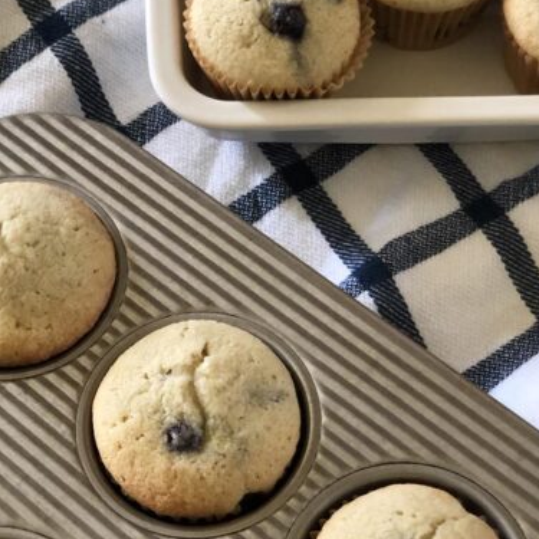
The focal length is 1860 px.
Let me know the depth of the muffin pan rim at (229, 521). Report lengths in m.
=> Approximately 0.541 m
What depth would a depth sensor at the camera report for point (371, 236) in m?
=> Approximately 0.604 m
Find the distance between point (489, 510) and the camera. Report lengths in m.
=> Approximately 0.536 m
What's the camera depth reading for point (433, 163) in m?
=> Approximately 0.610 m
